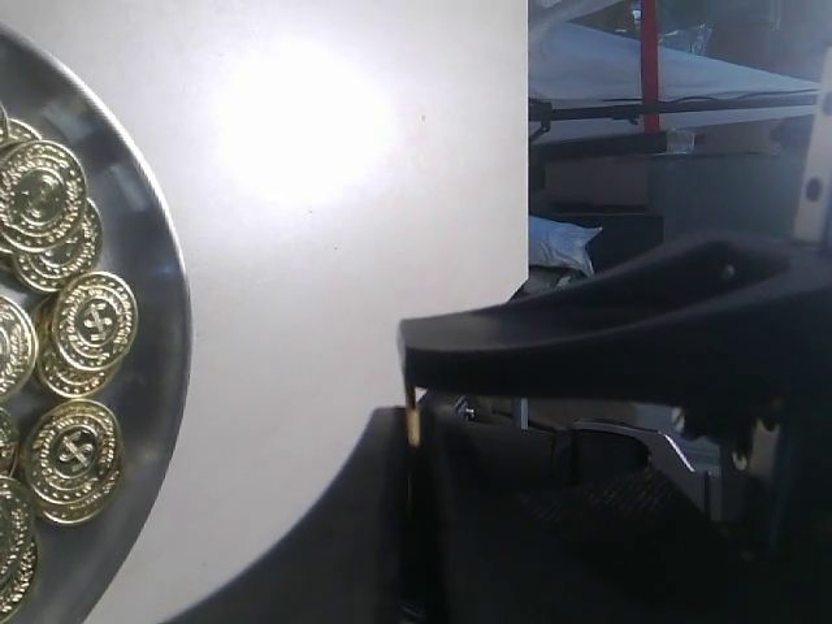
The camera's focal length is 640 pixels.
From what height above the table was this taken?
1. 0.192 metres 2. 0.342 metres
1
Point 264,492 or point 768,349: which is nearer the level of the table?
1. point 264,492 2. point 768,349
1
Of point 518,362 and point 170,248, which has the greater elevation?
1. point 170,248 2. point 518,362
2
